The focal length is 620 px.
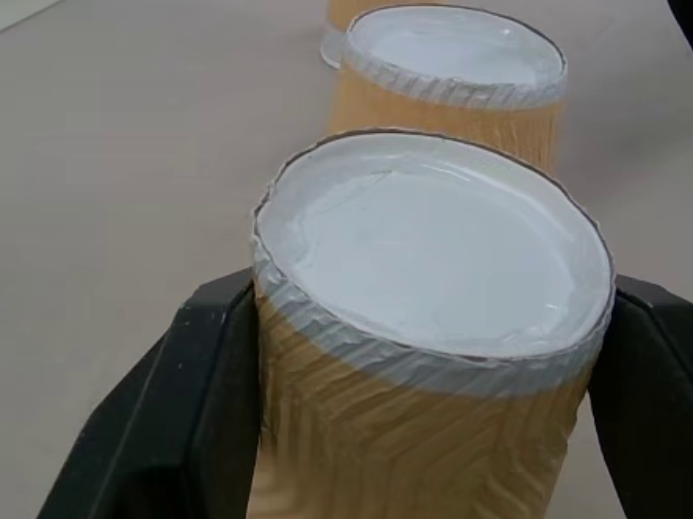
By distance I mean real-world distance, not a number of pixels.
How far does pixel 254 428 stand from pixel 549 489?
0.044m

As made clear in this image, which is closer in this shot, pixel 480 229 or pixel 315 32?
pixel 480 229

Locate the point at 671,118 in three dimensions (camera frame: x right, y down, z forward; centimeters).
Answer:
(17.2, -7.5, 31.8)

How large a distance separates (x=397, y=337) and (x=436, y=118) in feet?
0.273

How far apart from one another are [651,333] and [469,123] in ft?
0.252

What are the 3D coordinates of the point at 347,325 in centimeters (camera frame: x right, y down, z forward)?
(0.0, 0.8, 7.2)

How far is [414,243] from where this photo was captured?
93mm

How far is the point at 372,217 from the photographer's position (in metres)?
0.098

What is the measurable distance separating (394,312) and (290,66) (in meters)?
0.274

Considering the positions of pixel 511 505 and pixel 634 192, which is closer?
pixel 511 505

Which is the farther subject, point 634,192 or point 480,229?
point 634,192

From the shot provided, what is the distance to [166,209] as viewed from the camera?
0.223 m

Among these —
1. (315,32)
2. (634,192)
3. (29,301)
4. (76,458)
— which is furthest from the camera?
(315,32)

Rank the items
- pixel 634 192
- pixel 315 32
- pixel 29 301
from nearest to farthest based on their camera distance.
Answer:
pixel 29 301 → pixel 634 192 → pixel 315 32

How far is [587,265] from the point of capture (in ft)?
0.293

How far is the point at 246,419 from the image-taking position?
8.2 cm

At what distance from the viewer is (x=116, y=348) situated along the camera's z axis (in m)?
0.174

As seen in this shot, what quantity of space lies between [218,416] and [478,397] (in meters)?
0.029

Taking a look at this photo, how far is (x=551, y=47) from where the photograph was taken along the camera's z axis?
157 mm

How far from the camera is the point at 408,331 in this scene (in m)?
0.073

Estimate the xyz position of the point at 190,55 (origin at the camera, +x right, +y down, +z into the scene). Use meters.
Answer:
(-0.082, -0.108, 0.327)

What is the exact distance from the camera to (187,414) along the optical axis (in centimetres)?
6.4
